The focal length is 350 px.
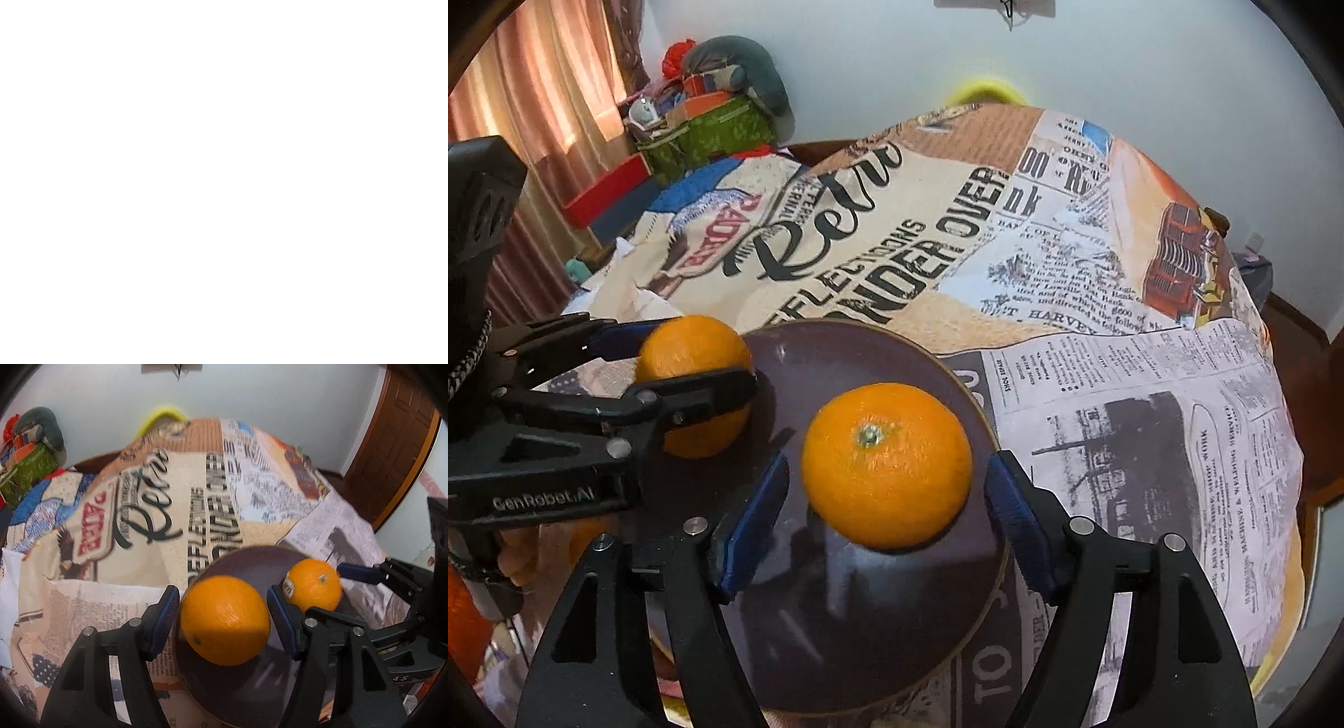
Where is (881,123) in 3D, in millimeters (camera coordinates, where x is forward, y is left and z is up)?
(1182, 18, 1045)

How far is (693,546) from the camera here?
2.49 inches

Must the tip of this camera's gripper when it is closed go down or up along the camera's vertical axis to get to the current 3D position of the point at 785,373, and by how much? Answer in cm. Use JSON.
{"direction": "up", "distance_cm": 3.6}

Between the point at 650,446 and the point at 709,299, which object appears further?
the point at 709,299

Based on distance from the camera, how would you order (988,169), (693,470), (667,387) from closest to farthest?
(667,387), (693,470), (988,169)

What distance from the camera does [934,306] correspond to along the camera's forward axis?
22.4 cm

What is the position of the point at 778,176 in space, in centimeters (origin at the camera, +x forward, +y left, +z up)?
(76.2, 27.7, 50.4)

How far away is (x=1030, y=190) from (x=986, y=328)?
0.747 ft

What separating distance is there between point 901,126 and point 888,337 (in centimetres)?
46.6

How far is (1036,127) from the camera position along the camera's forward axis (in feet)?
1.161

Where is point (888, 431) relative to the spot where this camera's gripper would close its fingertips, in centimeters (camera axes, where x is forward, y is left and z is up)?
(-1.4, 0.0, 1.6)

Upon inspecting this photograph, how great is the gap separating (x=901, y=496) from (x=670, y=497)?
0.129 meters

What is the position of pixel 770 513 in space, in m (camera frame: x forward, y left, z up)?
(0.092, 0.034, -0.042)

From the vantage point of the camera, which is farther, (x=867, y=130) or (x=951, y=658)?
(x=867, y=130)

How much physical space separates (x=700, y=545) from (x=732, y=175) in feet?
3.282

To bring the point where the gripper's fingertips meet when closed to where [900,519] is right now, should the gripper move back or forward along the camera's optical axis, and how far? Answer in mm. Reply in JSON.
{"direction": "back", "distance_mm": 22}

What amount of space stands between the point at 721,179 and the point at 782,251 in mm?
751

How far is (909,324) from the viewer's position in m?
0.213

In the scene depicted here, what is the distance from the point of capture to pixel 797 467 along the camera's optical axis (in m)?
0.153

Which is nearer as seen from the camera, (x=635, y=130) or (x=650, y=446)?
(x=650, y=446)

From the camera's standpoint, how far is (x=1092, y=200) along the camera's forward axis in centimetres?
30.5

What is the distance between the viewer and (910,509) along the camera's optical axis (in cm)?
10.7

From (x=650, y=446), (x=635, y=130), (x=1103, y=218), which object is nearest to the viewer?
(x=650, y=446)

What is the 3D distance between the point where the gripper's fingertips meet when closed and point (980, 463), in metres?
0.039

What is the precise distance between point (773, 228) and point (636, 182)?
88.0cm

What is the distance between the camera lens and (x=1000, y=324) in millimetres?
210

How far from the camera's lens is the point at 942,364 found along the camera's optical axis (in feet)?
0.534
